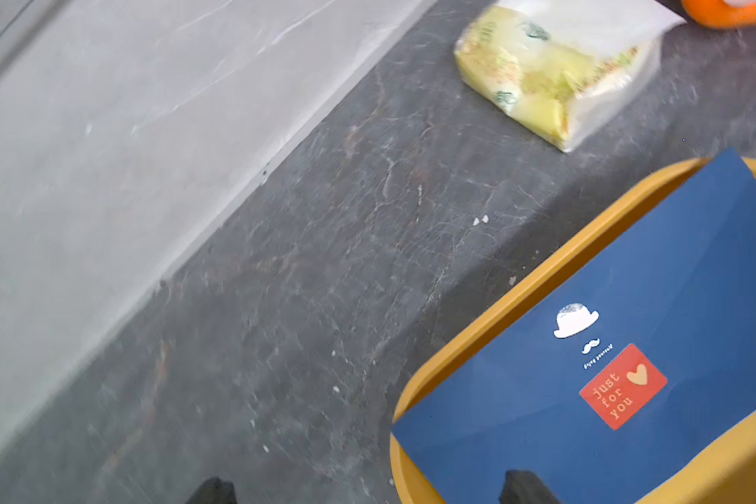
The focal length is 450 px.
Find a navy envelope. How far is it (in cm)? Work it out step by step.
Location: (709, 287)
Endpoints: (559, 287), (691, 459)
Apparent span = sqrt((691 - 559)**2 + (459 - 287)**2) = 217 px
Actual span ~ 10.3 cm
Depth = focal length * actual span / apparent span = 450 * 10.3 / 217 = 21.4 cm
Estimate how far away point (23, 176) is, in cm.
38.1
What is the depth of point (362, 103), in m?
0.448
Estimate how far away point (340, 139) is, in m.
0.441
